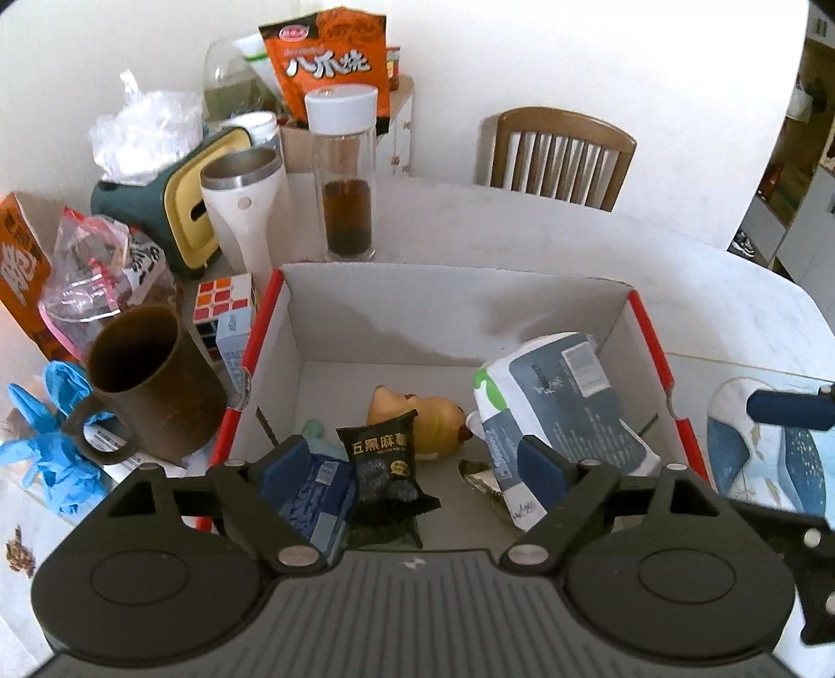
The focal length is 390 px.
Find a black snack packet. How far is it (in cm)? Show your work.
Pixel: (381, 450)
Edge pixels: (373, 424), (398, 521)
Apparent size = sqrt((398 - 373)^2 + (521 - 424)^2) = 100 px
Physical size: about 6.3 cm
Depth = focal length * physical size / apparent size = 390 * 6.3 / 100 = 24.6 cm
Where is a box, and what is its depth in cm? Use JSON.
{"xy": [337, 330], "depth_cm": 32.5}
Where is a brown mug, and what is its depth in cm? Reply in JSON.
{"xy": [172, 403], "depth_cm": 23.4}
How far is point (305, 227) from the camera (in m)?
0.492
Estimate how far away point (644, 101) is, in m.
0.856
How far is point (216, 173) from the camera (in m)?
0.342
